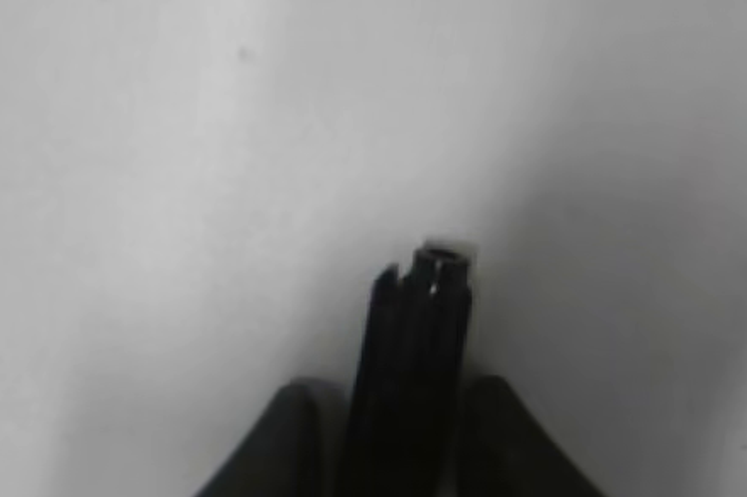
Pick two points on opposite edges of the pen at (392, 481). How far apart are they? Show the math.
Physical size ≈ 1.3 cm
Edge pixels: (342, 472), (435, 489)
Apparent size = sqrt((435 - 342)^2 + (489 - 472)^2) = 95 px
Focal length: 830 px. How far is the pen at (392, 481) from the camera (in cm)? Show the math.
Depth = focal length * physical size / apparent size = 830 * 1.3 / 95 = 11.4 cm
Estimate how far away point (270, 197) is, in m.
0.110
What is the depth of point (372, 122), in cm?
10.7
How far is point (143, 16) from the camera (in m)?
0.105
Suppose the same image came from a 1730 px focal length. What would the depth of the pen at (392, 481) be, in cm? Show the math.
Depth = focal length * physical size / apparent size = 1730 * 1.3 / 95 = 23.7 cm
